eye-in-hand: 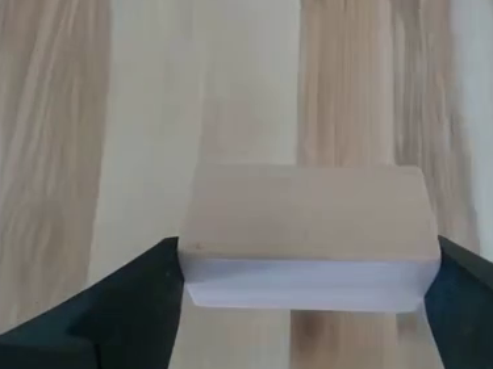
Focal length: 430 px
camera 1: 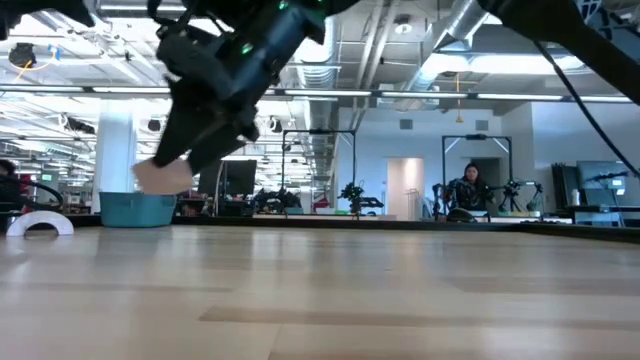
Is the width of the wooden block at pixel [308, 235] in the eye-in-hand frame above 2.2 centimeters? Yep
